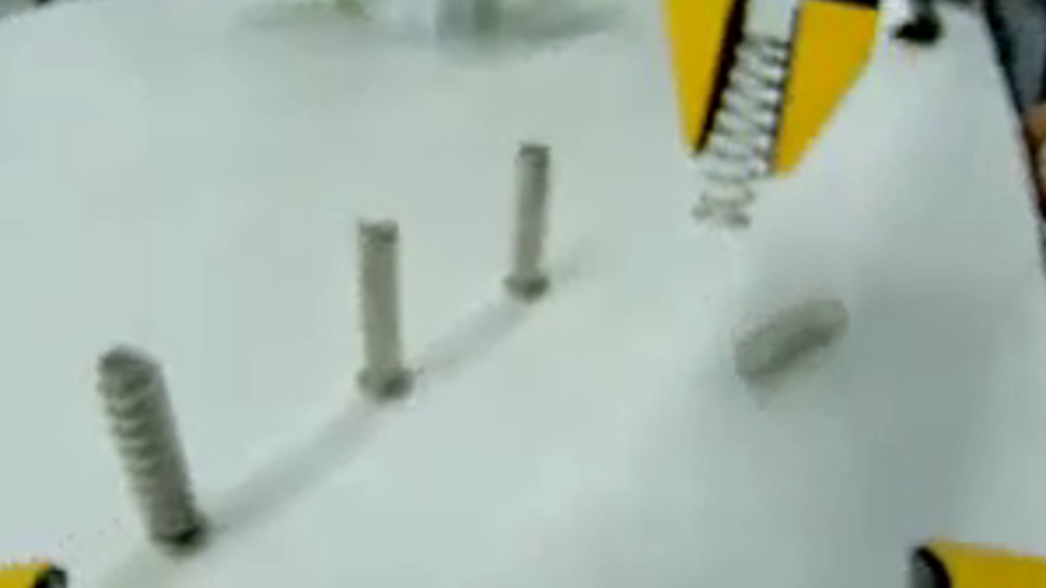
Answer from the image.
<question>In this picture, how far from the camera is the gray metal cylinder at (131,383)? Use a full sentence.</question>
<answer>The distance between the lens and the gray metal cylinder at (131,383) is 5.7 in.</answer>
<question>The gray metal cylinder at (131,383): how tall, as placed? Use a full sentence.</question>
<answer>The gray metal cylinder at (131,383) rises 2.3 in from the tabletop.</answer>
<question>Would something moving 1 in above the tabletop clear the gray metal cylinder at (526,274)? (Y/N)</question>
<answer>N.</answer>
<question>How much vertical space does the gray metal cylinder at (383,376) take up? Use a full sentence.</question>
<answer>The gray metal cylinder at (383,376) rises 2.2 in from the tabletop.</answer>
